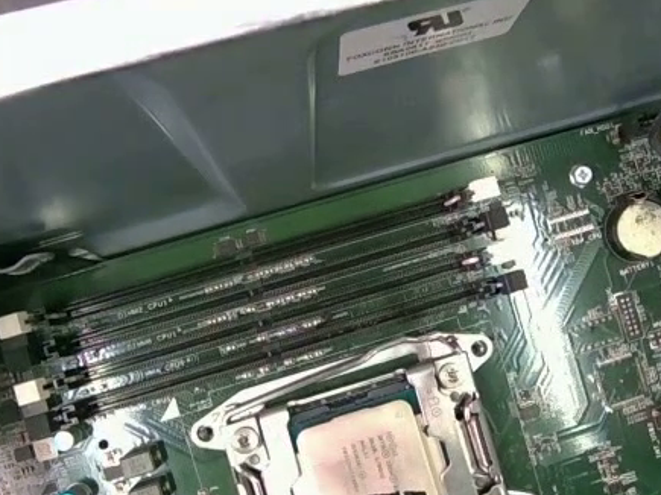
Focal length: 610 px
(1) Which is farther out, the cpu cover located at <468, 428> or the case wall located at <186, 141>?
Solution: the cpu cover
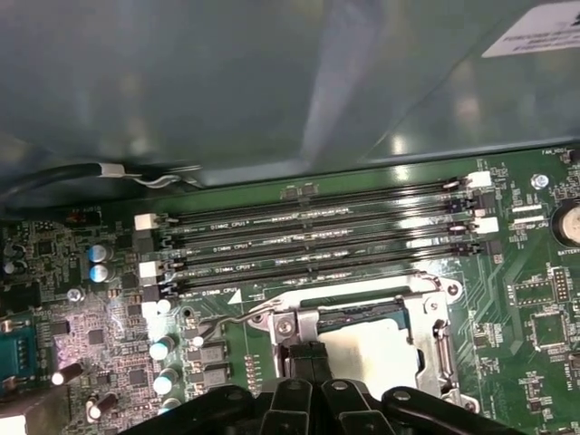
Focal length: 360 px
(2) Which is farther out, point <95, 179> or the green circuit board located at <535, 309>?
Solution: the green circuit board located at <535, 309>
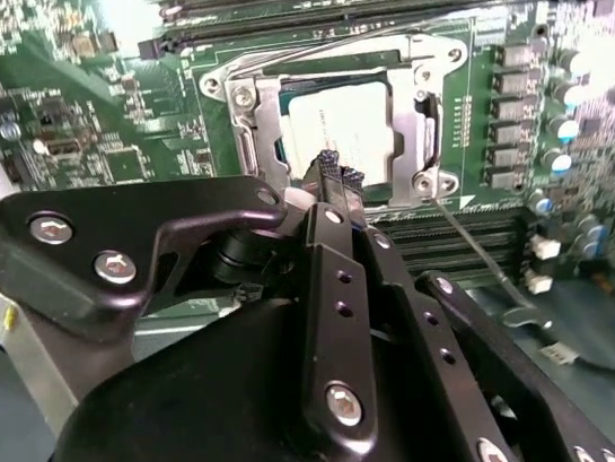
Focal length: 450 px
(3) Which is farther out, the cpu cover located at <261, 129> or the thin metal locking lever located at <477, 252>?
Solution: the thin metal locking lever
